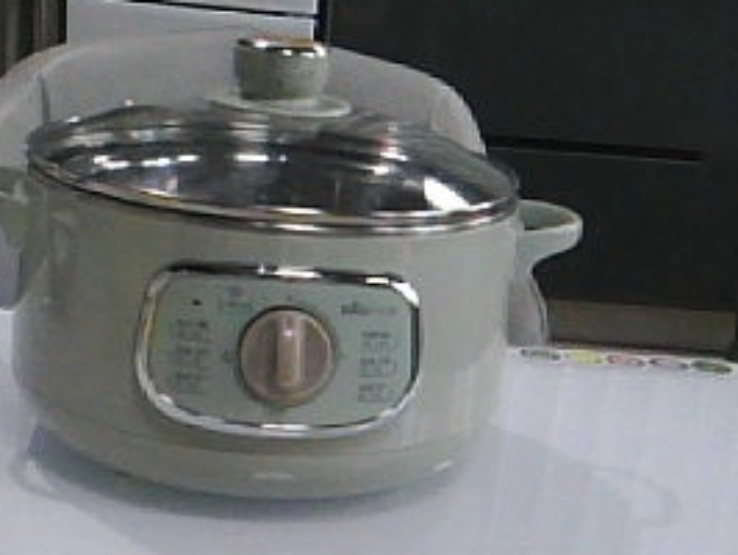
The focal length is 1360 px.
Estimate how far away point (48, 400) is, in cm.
63.0
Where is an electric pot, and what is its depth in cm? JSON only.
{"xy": [259, 309], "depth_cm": 56.2}
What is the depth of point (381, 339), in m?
0.578
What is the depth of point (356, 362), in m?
0.576
